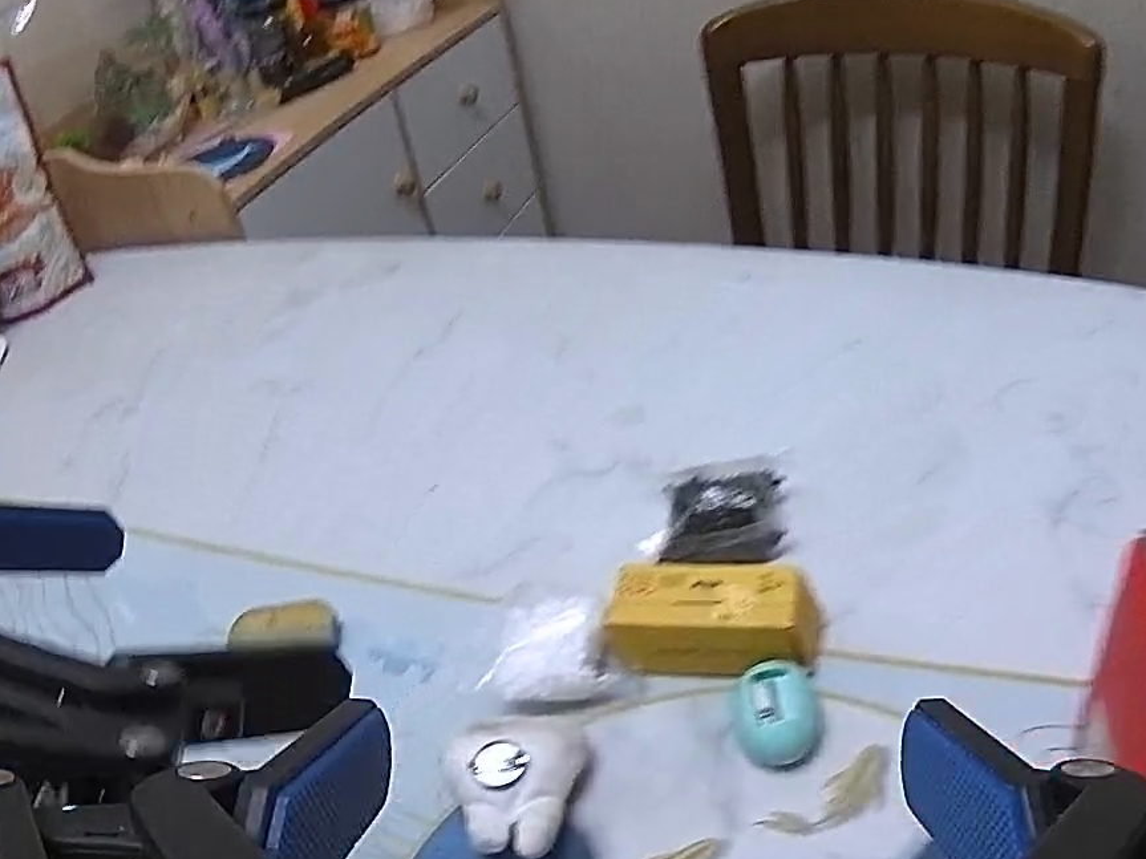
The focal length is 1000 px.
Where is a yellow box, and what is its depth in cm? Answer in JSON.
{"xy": [691, 620], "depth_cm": 36.1}
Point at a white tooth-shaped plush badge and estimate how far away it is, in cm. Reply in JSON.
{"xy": [513, 769], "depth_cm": 32.9}
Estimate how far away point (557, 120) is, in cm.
129.4
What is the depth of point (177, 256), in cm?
77.4
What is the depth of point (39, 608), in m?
0.462
